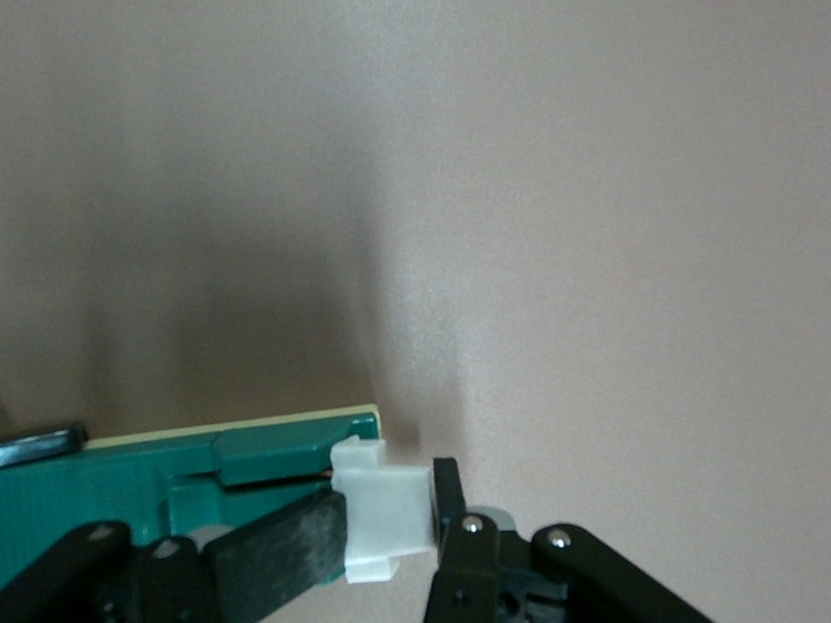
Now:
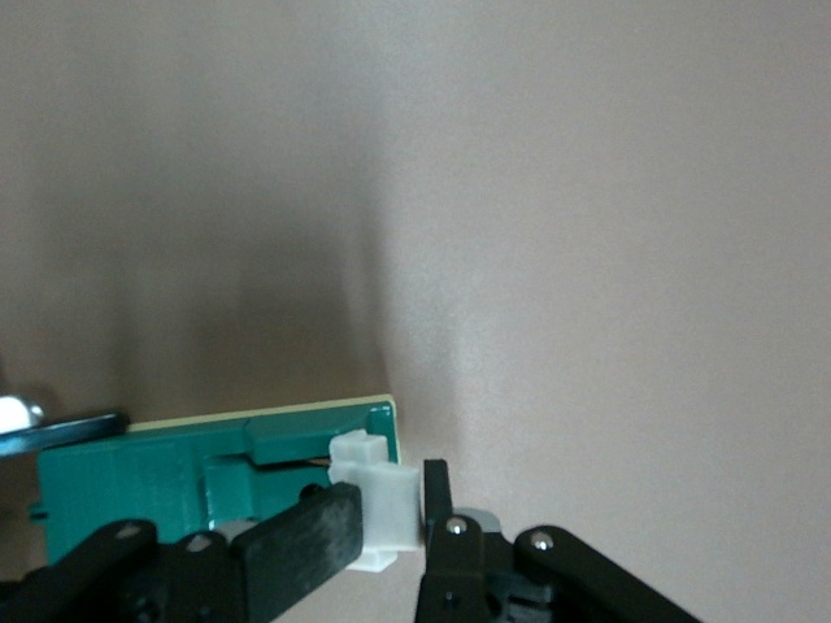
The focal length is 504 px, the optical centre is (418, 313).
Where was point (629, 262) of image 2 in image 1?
[627, 262]
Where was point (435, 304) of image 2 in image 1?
[422, 307]
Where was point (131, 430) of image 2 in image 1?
[87, 447]
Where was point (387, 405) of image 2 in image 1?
[371, 416]
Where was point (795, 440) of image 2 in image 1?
[801, 448]
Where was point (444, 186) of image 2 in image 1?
[431, 180]
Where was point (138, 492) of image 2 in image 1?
[92, 517]
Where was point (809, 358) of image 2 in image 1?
[815, 362]
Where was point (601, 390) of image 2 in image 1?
[600, 397]
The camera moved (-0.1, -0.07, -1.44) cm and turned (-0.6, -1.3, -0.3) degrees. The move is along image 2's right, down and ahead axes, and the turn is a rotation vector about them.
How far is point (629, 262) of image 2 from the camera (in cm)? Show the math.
In image 1: (627, 262)
Lens distortion: small
With the camera's turn undone = (627, 262) rotated by (0.6, 1.3, 0.3) degrees = (641, 257)
Parallax in x = 641 - 629 = 12 px
Pixels from centre = 641 - 418 = 223 px
Depth = (focal length × move right - pixels from centre × move ahead) / parallax = (504 × (-0.1) - 223 × (-1.44)) / 12 = (-50.4 - (-321.12)) / 12 = 270.72 / 12 = 22.6 cm
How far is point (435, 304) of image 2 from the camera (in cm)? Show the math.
In image 1: (422, 307)
Lens distortion: small
With the camera's turn undone = (422, 307) rotated by (0.6, 1.3, 0.3) degrees = (433, 302)
Parallax in x = 433 - 435 = -2 px, too small to triangulate
Depth by eye ≈ 20.8 cm
